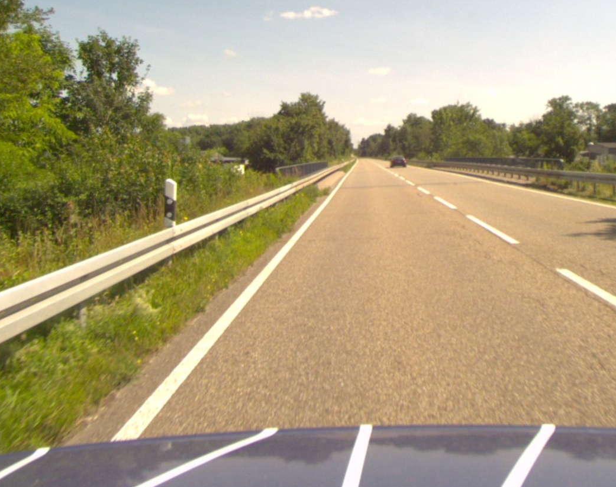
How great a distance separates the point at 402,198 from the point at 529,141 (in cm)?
3581

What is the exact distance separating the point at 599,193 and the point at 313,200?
367 inches

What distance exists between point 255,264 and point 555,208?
32.8ft

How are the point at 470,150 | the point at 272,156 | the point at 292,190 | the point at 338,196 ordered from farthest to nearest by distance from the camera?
1. the point at 470,150
2. the point at 272,156
3. the point at 338,196
4. the point at 292,190

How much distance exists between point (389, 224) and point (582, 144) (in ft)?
139

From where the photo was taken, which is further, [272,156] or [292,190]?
[272,156]

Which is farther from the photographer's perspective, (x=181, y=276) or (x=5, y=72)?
(x=5, y=72)

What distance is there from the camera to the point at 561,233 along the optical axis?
34.0 feet

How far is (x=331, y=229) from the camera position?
40.5ft

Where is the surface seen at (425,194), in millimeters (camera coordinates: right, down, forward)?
(4814, -1982, 21187)

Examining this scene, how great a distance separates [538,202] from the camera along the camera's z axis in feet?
54.0

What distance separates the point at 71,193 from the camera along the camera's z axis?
1191cm

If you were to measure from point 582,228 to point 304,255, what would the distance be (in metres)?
6.05

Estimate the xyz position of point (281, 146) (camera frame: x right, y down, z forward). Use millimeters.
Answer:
(-2498, -10414, 56812)

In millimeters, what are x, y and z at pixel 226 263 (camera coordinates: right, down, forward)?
(-1076, 230, 7825)

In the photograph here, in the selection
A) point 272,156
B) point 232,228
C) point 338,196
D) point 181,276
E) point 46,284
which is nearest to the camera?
point 181,276

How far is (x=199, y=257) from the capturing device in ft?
26.8

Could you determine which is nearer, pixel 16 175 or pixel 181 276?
pixel 181 276

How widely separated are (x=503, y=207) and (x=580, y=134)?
3922cm

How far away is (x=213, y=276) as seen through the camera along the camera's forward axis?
697 cm

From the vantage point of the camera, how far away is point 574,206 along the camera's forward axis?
14929mm

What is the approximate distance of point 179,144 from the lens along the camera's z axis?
24.1m

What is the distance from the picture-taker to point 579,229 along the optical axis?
10762 millimetres
